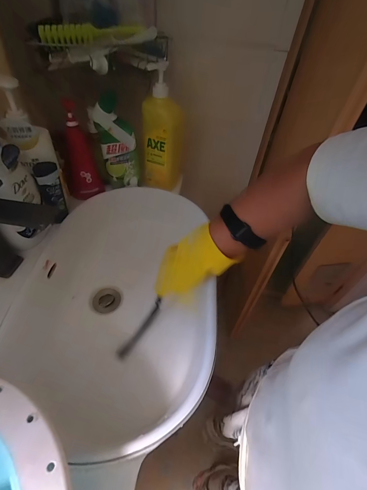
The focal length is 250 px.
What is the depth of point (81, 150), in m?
0.531
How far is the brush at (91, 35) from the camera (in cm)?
42.6
